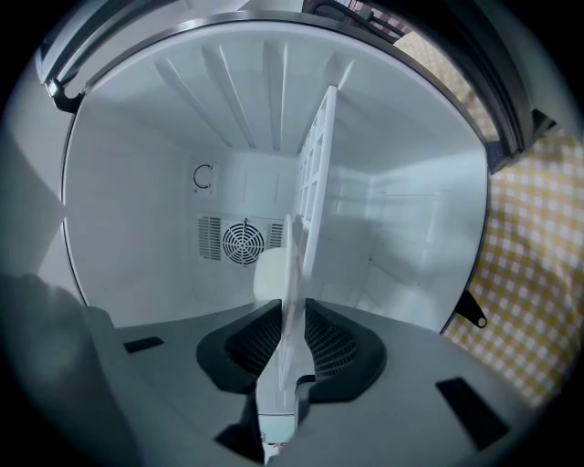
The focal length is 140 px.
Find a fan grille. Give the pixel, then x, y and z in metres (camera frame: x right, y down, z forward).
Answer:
[242,242], at (-0.094, 0.016, 0.250)

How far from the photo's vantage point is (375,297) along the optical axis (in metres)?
0.218

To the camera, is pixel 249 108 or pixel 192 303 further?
pixel 192 303

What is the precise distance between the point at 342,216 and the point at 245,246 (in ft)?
0.645

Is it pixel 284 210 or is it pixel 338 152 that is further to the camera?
pixel 284 210

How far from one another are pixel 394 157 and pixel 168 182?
351mm

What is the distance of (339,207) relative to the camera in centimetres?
25.9

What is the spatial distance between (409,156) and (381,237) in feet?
0.468

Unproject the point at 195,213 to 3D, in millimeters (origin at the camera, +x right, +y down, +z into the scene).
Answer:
(-190, -38, 237)

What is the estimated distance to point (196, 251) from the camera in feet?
0.831

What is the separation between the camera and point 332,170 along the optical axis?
9.52 inches

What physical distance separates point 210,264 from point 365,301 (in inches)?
12.89

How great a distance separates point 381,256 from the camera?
222 millimetres

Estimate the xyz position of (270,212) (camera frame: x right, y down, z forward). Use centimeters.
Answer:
(-4.0, -3.9, 25.1)

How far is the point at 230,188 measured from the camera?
235mm

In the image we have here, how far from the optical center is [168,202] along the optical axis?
0.611 feet

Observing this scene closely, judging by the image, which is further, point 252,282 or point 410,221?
point 252,282

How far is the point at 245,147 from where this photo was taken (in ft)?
0.664

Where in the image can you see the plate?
(269, 273)
